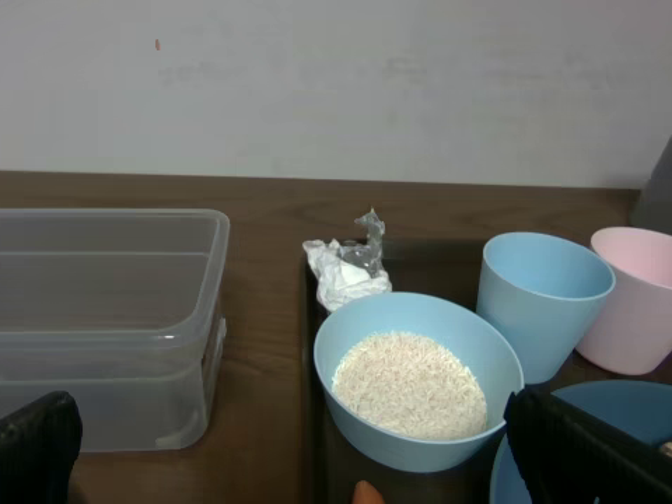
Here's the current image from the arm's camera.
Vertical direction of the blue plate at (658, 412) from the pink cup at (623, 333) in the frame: down
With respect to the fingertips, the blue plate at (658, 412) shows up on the right side of the frame.
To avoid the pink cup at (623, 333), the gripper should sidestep left.
